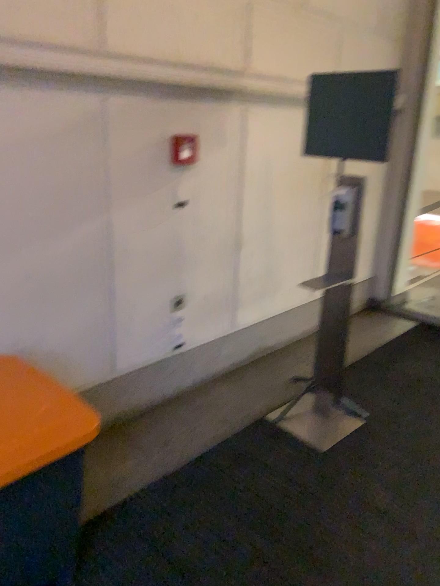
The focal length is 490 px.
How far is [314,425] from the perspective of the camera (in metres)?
2.70

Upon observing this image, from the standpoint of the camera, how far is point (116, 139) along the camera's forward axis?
2.20 m

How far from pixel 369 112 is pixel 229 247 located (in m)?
1.10

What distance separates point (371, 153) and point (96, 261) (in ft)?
4.56

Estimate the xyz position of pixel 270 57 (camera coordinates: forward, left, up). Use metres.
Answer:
(2.81, -0.30, 1.32)

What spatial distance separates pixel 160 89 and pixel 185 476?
5.94ft

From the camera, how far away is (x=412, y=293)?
16.0ft

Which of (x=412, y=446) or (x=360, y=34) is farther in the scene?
(x=360, y=34)

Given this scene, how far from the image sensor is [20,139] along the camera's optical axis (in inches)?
74.0

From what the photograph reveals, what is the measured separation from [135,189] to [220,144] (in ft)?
2.05

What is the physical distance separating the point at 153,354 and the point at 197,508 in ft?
2.93

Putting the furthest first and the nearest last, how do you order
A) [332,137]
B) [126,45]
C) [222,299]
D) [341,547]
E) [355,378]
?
[355,378] > [222,299] > [332,137] > [126,45] > [341,547]

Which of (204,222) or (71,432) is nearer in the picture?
(71,432)

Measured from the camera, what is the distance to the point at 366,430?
269cm

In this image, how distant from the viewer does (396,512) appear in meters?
2.10

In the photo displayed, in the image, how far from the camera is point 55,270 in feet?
6.98

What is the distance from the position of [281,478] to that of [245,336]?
1150 mm

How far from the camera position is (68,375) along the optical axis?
2318 mm

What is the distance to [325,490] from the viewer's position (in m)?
2.23

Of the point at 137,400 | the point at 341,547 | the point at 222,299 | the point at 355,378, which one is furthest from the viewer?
the point at 355,378

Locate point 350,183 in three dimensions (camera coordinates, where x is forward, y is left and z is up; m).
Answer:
(2.28, -0.62, 0.49)

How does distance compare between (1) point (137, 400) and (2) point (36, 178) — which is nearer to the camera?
(2) point (36, 178)

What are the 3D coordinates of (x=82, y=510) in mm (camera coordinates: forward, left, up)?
(2029, 569, -934)
